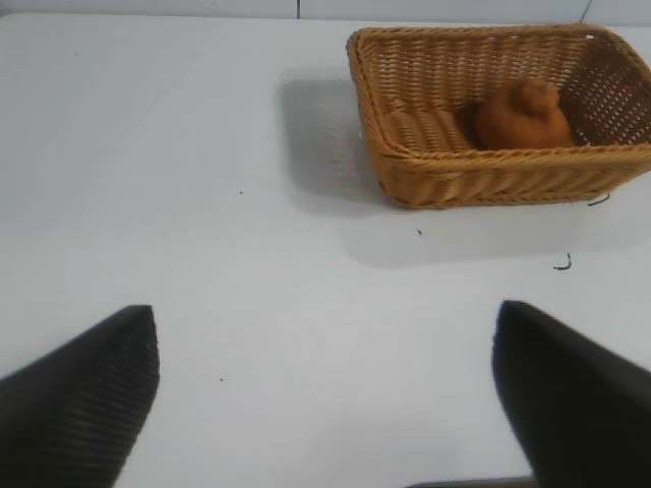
[request] How far does the basket seen at [479, 179] lie from the point of view of this shot (mm)? Leave out the unit.
[reply] 426
[request] Which is at a greater distance from the camera, point [336, 110] or point [337, 446]?
[reply] point [336, 110]
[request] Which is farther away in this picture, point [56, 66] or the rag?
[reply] Not in the image.
